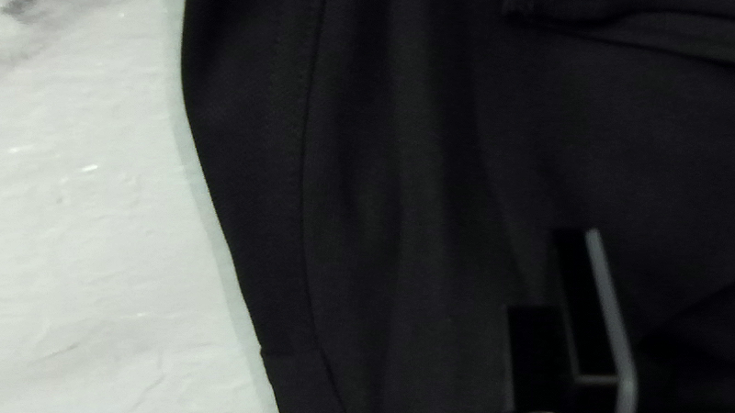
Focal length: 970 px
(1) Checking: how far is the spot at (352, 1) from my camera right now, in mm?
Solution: 211 mm or so.
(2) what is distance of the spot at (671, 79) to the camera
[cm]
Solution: That's 22.5 cm.
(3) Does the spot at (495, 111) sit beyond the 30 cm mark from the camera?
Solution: No
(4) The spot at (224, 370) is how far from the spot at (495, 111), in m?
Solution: Roughly 0.097 m in a straight line.
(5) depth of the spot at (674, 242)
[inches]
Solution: The camera is 9.0 in from the spot at (674, 242).
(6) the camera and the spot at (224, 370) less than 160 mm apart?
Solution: No
